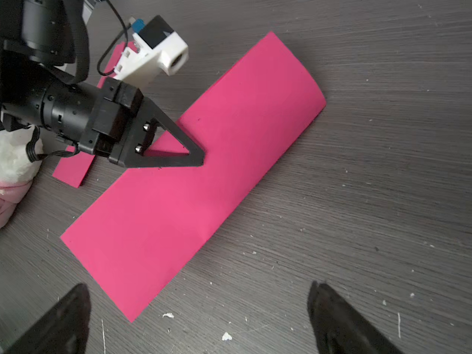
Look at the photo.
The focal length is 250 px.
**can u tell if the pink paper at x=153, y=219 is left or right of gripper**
left

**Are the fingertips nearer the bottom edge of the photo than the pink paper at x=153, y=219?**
yes

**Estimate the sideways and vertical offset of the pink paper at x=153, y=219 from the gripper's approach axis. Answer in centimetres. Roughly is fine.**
left by 6 centimetres, then down by 8 centimetres

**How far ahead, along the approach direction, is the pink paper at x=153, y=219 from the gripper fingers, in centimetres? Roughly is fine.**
13 centimetres

